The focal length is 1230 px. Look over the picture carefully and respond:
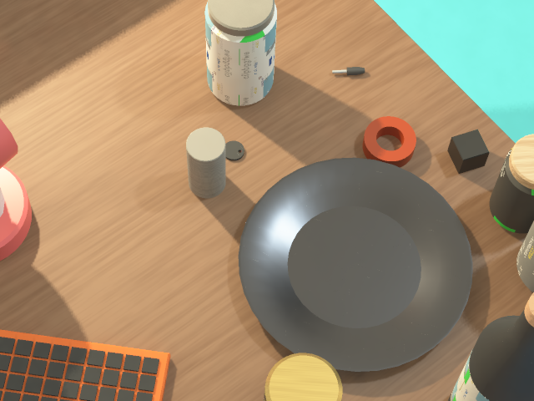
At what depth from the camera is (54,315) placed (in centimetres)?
131.1

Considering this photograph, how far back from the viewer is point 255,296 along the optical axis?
1309mm

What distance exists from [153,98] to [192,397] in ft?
1.205

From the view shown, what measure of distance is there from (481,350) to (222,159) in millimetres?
372

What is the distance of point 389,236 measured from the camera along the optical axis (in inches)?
53.51

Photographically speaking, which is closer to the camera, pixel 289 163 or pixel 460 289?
pixel 460 289

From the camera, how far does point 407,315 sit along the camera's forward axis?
131.4 cm

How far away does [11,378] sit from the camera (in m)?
1.260

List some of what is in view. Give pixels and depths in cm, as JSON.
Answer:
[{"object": "plate", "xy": [355, 264], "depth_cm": 134.3}, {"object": "cylinder", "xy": [206, 162], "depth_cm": 130.6}]

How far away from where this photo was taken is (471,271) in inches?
52.19

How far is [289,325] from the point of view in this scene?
1.298 metres

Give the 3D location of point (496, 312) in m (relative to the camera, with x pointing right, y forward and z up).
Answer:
(0.247, 1.325, -0.120)

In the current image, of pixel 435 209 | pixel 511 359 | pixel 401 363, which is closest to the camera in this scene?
pixel 511 359

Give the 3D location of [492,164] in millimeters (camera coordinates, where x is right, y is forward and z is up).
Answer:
(259, 1410, 42)

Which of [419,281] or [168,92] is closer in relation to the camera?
[419,281]

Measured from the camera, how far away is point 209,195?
137.2cm

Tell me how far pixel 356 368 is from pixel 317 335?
5.6 centimetres

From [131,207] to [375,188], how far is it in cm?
27.3
